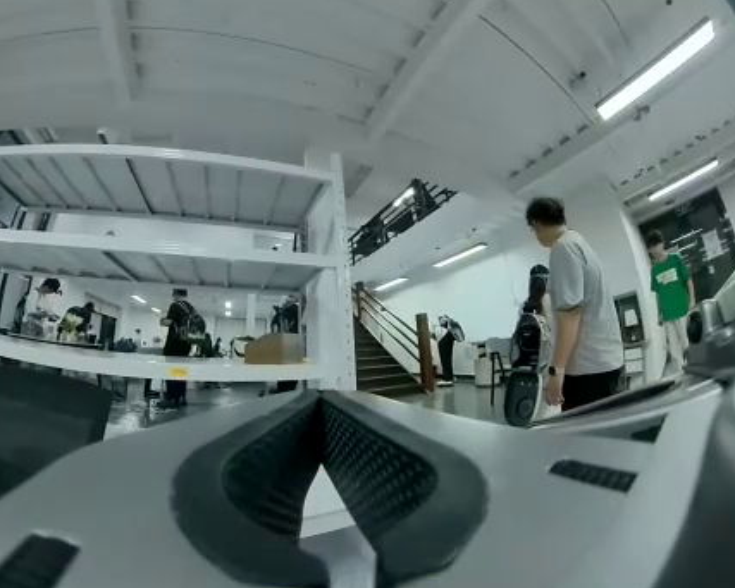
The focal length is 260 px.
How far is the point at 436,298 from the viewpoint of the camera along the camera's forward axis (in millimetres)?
5088

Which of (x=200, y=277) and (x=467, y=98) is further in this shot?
(x=467, y=98)

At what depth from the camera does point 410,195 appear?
15.572 ft

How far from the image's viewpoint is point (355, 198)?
15.324 feet

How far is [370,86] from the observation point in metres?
1.563

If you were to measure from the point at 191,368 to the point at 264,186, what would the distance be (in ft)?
2.797

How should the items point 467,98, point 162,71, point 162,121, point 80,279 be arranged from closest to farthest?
1. point 80,279
2. point 162,71
3. point 162,121
4. point 467,98

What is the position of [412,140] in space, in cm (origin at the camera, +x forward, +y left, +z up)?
(215.7, -45.2, 139.1)

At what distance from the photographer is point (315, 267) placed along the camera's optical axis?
38.45 inches

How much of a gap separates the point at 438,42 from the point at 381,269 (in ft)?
14.187

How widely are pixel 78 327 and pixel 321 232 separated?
291.4 centimetres

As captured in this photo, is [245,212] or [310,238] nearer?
[245,212]

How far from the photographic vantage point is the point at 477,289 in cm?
445.7

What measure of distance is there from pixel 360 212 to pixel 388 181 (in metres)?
1.152

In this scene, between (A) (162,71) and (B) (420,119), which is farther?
(B) (420,119)

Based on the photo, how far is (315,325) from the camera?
1341 millimetres

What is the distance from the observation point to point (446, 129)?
204.8 centimetres

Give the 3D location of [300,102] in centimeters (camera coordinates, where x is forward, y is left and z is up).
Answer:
(159.8, 45.8, 144.5)

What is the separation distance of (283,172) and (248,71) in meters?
1.104

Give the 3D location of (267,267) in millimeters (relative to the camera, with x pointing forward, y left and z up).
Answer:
(1014, 411, 107)

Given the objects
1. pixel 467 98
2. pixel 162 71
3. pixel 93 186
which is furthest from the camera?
pixel 467 98

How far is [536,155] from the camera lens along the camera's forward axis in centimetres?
242.8

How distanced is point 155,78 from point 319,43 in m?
1.173
